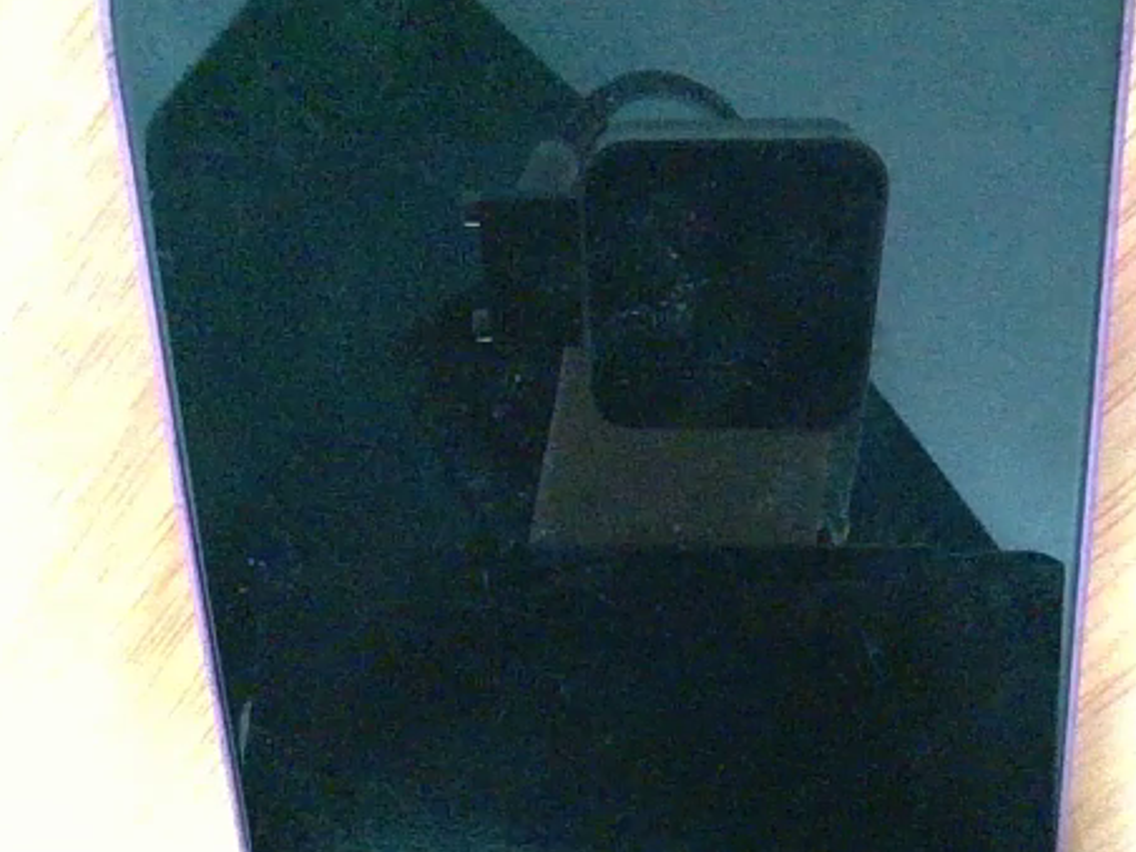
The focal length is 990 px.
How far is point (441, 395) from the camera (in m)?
0.076
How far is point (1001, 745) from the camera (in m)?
0.080
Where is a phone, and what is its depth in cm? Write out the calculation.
Pixel: (632, 338)
Endpoints: (199, 583), (1079, 583)
Apparent size = 1079 - 199 = 880 px
Physical size: about 7.1 cm
Distance from the camera = focal length * physical size / apparent size = 990 * 7.1 / 880 = 8.0 cm
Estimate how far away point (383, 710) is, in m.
0.082
